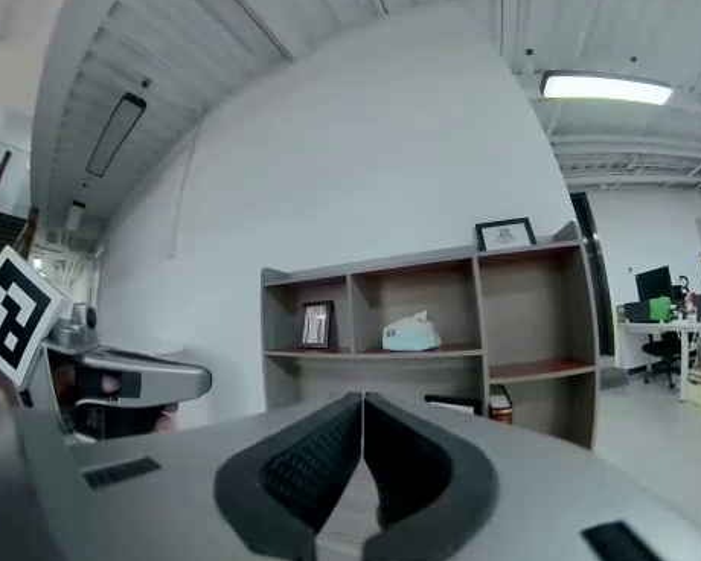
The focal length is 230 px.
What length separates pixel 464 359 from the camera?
0.547 metres

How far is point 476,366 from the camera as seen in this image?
0.532m

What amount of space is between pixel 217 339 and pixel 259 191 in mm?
710

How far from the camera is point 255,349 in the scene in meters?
0.869

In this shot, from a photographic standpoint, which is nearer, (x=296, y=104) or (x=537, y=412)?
(x=537, y=412)

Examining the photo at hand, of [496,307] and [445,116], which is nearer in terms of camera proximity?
[496,307]

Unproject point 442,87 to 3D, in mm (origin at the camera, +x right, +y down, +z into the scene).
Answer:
(340, -745, 691)

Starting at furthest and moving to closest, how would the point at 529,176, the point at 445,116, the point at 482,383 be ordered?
1. the point at 445,116
2. the point at 529,176
3. the point at 482,383

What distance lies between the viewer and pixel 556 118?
1340 mm

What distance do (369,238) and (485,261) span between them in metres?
0.356

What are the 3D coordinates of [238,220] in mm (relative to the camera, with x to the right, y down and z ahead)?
(-535, -286, 1030)

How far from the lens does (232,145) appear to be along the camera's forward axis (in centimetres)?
120.0

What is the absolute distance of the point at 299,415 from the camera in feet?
0.265

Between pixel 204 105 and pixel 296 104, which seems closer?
pixel 296 104

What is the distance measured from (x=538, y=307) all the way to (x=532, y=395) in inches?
9.29

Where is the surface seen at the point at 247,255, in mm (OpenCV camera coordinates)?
(-448, -110, 961)

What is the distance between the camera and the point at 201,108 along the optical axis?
1.559m

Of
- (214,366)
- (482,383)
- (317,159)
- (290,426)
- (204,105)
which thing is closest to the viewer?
(290,426)

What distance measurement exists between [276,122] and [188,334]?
3.992ft

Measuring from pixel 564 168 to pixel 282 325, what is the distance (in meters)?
3.879

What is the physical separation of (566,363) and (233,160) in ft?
5.371

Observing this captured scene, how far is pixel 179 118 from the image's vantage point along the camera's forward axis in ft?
5.183

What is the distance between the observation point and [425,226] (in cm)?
65.1
